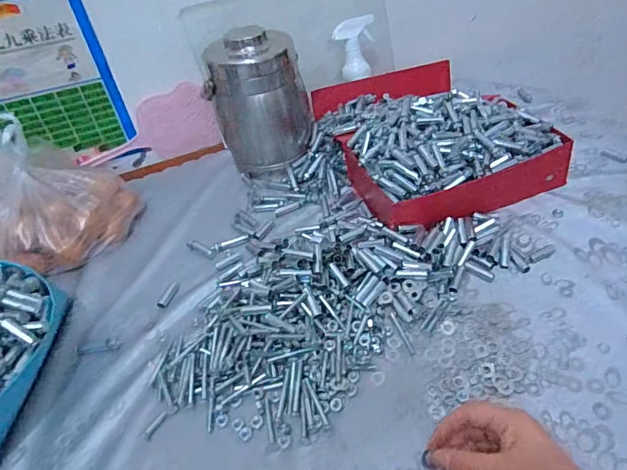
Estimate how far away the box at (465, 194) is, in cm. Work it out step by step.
Endpoints: (352, 188), (569, 137)
Actual span ≈ 34.7 cm
Span in pixels = √((569 − 352)² + (188 − 137)²) = 223 px
Focal length ≈ 460 px
Depth = focal length × actual span ÷ span in pixels = 460 × 34.7 ÷ 223 = 71.6 cm
